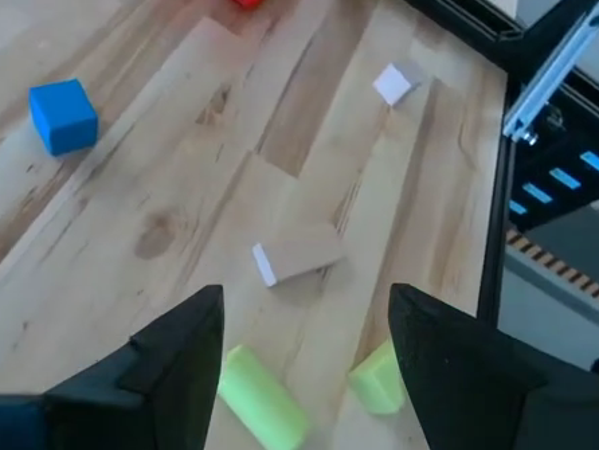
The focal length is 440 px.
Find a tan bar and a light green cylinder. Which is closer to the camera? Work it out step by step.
Tan bar: pixel (296, 255), depth ≈ 29.8 cm
Light green cylinder: pixel (259, 400), depth ≈ 24.2 cm
Depths: 24.2 < 29.8
Answer: light green cylinder
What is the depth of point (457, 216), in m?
0.394
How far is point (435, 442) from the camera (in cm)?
8.3
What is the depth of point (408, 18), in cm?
49.2
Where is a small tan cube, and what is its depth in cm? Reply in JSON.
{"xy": [391, 82], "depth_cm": 40.6}
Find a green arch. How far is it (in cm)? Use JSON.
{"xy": [378, 379], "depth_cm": 26.8}
